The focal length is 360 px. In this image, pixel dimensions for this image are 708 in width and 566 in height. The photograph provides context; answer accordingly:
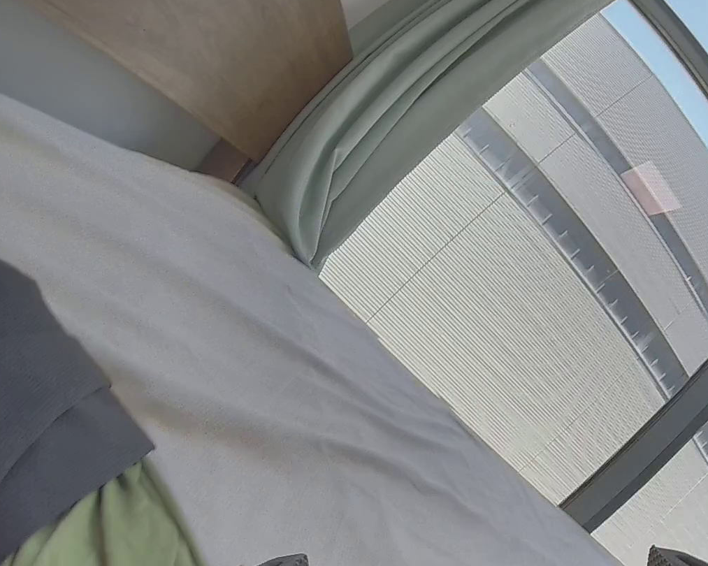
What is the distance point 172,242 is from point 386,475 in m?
0.359

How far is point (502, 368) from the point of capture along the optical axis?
107.6cm

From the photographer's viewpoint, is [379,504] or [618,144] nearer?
[379,504]

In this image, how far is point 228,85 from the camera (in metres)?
0.756

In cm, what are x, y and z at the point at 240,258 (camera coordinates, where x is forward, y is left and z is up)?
(59.4, 17.9, 4.2)

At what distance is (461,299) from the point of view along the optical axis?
42.72 inches

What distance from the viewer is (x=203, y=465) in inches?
8.16

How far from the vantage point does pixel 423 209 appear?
3.579ft

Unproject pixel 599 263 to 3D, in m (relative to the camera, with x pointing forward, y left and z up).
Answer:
(1.042, -0.798, 0.105)

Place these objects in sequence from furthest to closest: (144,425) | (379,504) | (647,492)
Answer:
(647,492) > (379,504) > (144,425)

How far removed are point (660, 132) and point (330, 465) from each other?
59.82 inches

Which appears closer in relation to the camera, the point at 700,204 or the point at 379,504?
the point at 379,504

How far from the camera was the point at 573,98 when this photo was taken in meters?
1.052

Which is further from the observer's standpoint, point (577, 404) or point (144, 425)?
point (577, 404)

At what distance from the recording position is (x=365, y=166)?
0.985 meters

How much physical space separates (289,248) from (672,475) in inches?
62.54

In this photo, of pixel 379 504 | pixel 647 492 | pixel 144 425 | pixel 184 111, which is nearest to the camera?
pixel 144 425

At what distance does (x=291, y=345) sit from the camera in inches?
18.49

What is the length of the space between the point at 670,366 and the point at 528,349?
0.644m

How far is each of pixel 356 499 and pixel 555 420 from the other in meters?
1.080

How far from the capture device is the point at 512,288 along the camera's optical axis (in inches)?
42.12

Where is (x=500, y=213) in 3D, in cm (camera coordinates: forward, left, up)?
(107.2, -43.5, 23.0)

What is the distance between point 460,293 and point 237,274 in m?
0.739
